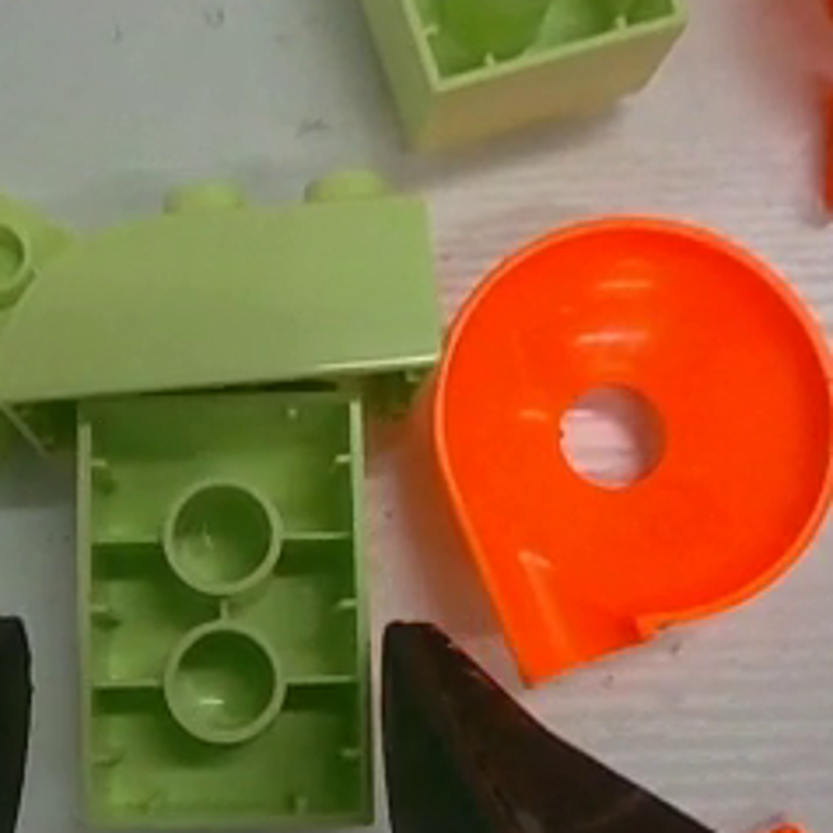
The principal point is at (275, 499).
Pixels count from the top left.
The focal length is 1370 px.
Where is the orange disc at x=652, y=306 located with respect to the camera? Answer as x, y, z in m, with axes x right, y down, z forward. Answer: (0.045, -0.023, 0.162)
